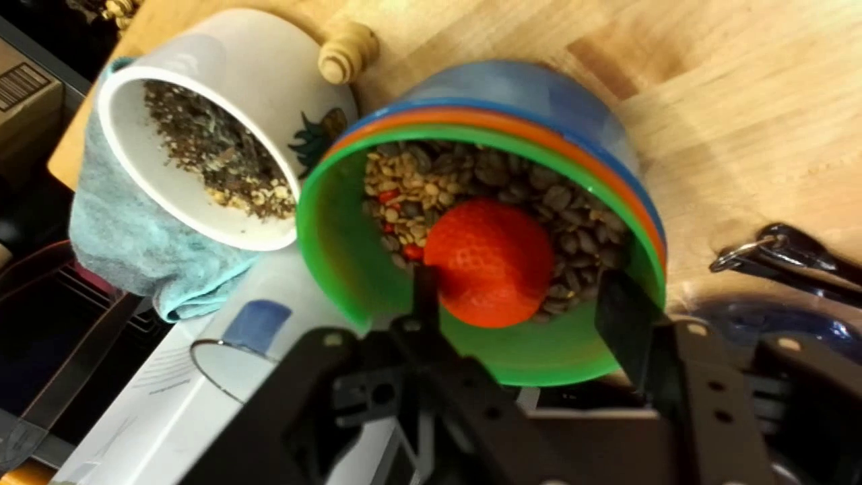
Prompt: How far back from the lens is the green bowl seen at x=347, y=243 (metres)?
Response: 0.188

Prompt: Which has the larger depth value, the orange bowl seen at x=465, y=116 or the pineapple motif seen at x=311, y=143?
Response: pineapple motif

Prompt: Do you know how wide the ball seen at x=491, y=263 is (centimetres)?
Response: 4.4

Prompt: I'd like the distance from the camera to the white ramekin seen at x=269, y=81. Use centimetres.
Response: 16.7

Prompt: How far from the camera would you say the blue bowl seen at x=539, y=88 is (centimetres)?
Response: 13.9

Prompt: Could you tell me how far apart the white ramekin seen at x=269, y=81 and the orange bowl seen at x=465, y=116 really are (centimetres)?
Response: 8.5

